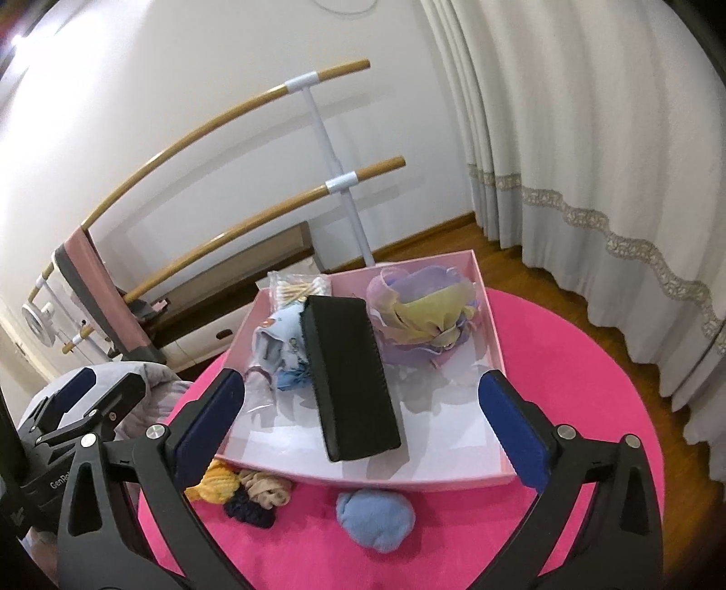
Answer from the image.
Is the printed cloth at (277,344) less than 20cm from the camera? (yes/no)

no

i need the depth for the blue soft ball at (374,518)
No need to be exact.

roughly 14cm

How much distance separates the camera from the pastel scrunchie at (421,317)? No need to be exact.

roughly 22cm

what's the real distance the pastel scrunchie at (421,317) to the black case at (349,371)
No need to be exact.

roughly 7cm

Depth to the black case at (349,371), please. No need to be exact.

roughly 21cm

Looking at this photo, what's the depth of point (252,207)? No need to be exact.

roughly 138cm

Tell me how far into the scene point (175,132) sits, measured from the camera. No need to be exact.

roughly 102cm

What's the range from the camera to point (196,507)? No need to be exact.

roughly 19cm

